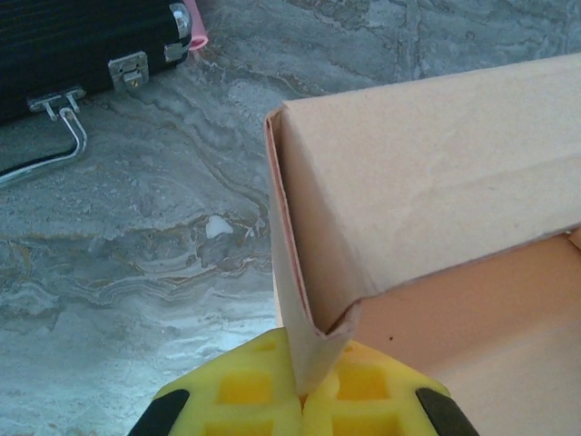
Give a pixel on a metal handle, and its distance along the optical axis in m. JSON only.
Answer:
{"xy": [80, 138], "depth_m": 0.251}

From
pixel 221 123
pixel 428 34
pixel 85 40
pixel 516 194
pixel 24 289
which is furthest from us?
pixel 428 34

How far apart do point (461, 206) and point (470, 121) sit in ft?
0.076

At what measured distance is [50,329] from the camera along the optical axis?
0.244 metres

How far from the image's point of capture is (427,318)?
14.7 cm

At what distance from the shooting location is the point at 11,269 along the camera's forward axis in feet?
0.791

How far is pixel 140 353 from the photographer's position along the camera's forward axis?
260 millimetres

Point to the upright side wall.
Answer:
(292, 299)

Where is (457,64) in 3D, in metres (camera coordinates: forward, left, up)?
(0.408, -0.189, 0.179)

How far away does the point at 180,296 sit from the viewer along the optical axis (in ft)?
0.902

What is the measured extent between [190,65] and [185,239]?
0.486 ft

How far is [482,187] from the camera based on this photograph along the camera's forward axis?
6.1 centimetres

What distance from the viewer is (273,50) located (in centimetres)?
33.0

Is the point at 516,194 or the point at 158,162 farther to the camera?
the point at 158,162

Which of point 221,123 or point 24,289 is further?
point 221,123

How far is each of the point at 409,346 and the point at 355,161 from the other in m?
0.108

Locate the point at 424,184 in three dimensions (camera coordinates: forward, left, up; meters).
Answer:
(0.060, -0.022, 0.006)

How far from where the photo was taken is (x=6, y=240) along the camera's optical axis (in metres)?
0.242

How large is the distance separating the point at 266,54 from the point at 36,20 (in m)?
0.177
